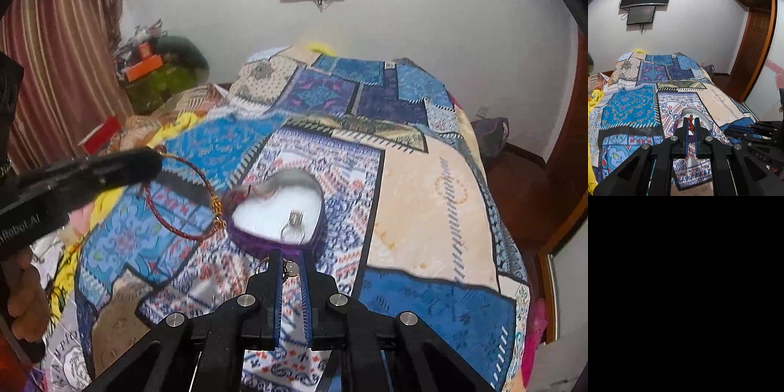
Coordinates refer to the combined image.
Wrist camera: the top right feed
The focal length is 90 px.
- Report the depth value at the spot at [670, 70].
- 70 cm
- Roughly how far is the patchwork bed @ [631, 105] from the spot at [755, 39] in the actual scene?
- 224 cm
- I'm trying to figure out how much farther back the spot at [729, 92] is than the patchwork bed @ [631, 105]. Any idea?
- 142 cm
- What's the 3D distance the spot at [743, 109] to the heart-shaped purple box @ [707, 125]?
- 28 cm
- Given the spot at [697, 35] and the heart-shaped purple box @ [707, 125], return the one farther from the camera.
- The spot at [697, 35]
- How much further away from here is the spot at [767, 102] than the spot at [743, 109]?
- 44 cm
- In this image, which is closer: the spot at [755, 39] or the spot at [657, 118]?
- The spot at [657, 118]
